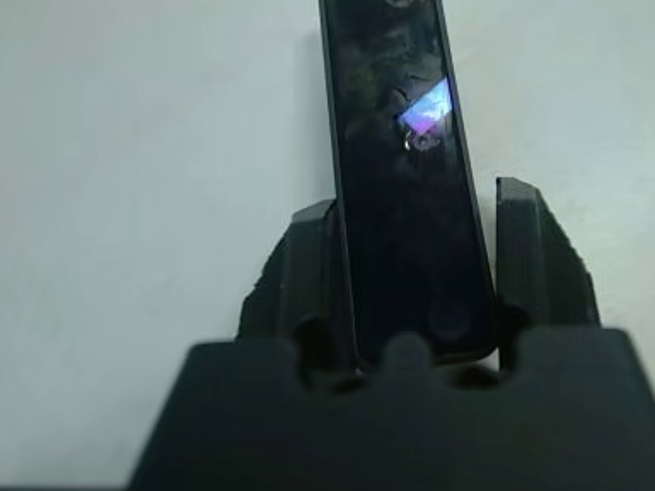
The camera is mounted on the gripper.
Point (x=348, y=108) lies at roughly 10.9 cm from the camera.
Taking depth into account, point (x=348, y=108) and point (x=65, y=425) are 9.0 cm apart.
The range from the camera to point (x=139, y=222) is 12.7 cm.
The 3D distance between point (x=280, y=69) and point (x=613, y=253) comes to 9.4 cm.
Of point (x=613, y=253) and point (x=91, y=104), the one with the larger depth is point (x=91, y=104).
